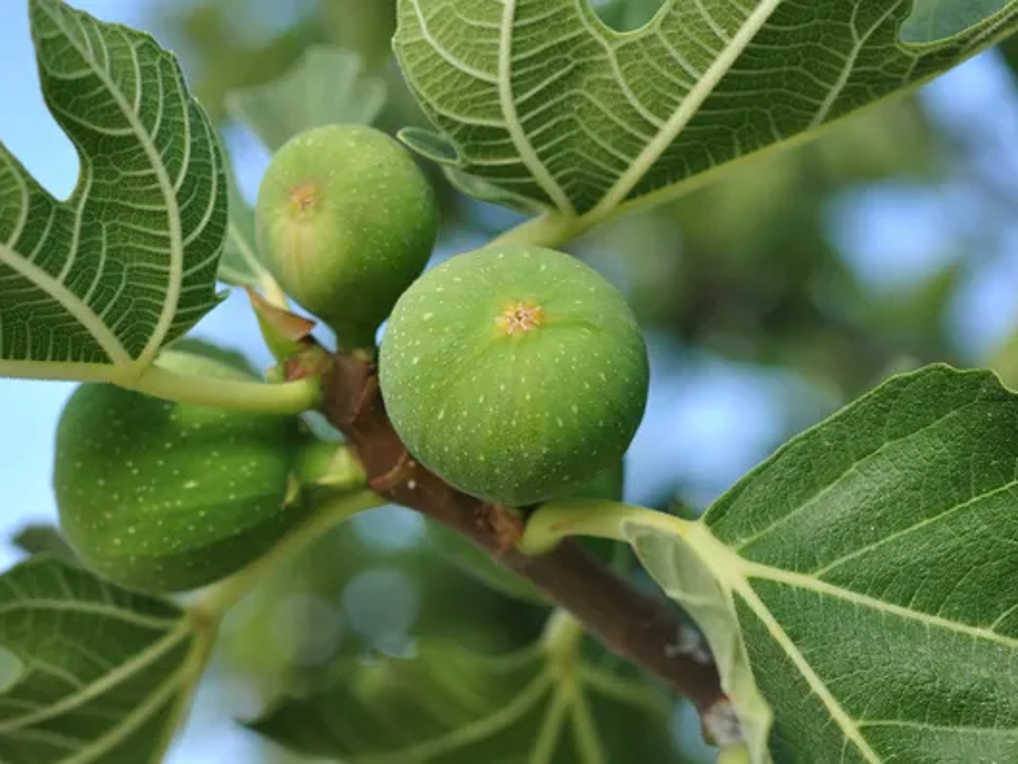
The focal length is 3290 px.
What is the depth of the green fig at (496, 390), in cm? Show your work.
Opposite edges: (378, 375), (648, 375)
Real size ≈ 3.8 cm
Size in pixels = 648 − 378 = 270 px
Depth = focal length × real size / size in pixels = 3290 × 3.8 / 270 = 46.3 cm
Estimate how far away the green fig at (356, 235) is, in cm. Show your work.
Opposite edges: (348, 124), (348, 348)
Real size ≈ 3.3 cm
Size in pixels = 348 − 124 = 224 px
Depth = focal length × real size / size in pixels = 3290 × 3.3 / 224 = 48.5 cm
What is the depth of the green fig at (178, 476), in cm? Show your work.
Opposite edges: (56, 504), (303, 504)
Real size ≈ 3.7 cm
Size in pixels = 303 − 56 = 247 px
Depth = focal length × real size / size in pixels = 3290 × 3.7 / 247 = 49.3 cm
